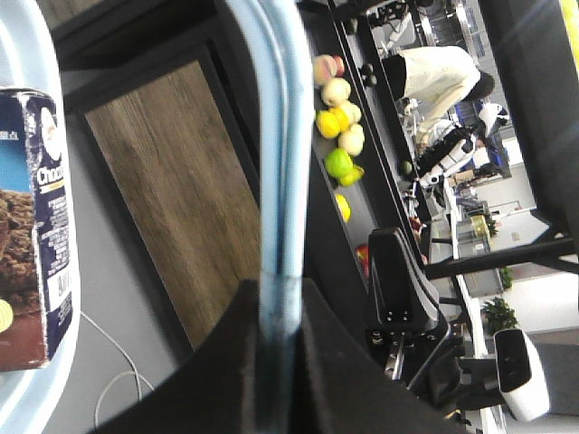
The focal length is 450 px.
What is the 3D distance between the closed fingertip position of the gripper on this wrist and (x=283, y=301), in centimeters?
2.9

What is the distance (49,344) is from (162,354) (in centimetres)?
102.4

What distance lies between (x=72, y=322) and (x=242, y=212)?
0.940 m

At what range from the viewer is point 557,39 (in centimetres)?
110.9

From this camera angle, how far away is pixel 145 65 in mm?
1146

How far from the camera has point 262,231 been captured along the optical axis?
3.73 inches

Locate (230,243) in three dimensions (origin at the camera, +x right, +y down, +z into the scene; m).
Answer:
(-0.133, 0.129, 1.241)

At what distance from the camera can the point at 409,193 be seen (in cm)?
219.9

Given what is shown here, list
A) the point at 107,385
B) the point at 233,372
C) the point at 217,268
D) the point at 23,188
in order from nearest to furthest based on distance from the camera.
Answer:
1. the point at 233,372
2. the point at 23,188
3. the point at 107,385
4. the point at 217,268

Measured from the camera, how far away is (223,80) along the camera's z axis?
106.0 cm

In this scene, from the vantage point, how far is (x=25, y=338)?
0.211m

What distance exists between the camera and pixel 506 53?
1.398 meters

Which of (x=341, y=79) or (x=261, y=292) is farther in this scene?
(x=341, y=79)

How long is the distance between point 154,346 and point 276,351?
116.1 centimetres

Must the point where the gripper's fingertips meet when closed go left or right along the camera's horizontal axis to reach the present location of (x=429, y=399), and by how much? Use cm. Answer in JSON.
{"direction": "right", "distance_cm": 10.7}

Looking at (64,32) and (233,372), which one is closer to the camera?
(233,372)

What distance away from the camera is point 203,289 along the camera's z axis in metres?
1.330

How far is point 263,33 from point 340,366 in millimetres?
73

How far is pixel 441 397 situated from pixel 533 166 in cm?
161.2

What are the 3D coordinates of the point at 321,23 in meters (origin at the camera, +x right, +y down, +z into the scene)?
(0.139, -0.559, 1.436)

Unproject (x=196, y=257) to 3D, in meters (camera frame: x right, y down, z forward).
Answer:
(-0.237, 0.175, 1.303)

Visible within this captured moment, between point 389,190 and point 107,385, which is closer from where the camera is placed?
point 107,385

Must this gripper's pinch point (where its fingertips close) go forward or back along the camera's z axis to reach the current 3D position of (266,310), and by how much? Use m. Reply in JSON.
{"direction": "back", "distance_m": 0.028}

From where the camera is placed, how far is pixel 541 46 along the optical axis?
1.170 meters

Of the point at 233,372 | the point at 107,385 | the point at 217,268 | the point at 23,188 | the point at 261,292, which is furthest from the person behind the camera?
the point at 217,268

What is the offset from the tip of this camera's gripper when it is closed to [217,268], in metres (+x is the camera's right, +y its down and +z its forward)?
(-0.176, 0.177, 1.172)

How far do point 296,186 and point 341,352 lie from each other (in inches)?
1.69
